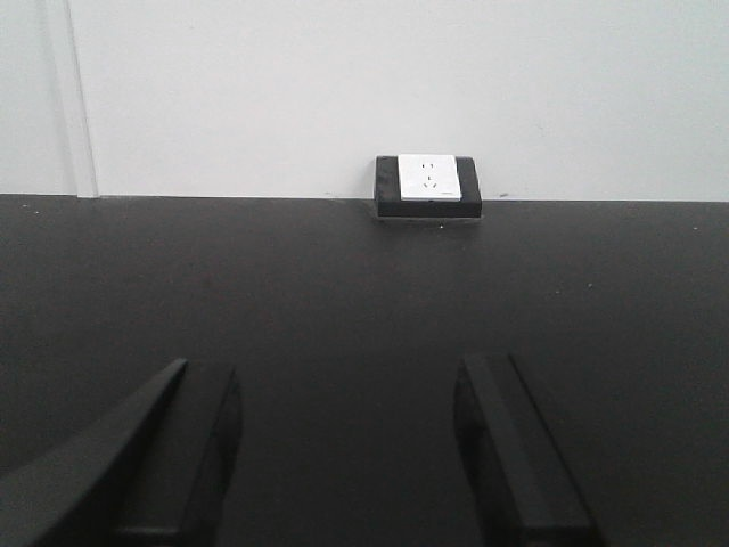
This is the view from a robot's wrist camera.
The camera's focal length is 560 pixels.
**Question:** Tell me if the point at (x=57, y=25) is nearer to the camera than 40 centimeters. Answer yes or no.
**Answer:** no

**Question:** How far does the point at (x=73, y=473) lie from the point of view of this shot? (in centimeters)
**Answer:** 7.4 centimeters

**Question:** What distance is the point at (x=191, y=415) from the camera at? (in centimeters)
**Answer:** 9.6 centimeters

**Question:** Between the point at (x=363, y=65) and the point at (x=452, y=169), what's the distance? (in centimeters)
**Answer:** 19.4 centimeters

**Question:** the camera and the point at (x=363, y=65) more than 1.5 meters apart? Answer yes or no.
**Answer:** no

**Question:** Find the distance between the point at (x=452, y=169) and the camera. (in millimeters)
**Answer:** 815 millimeters

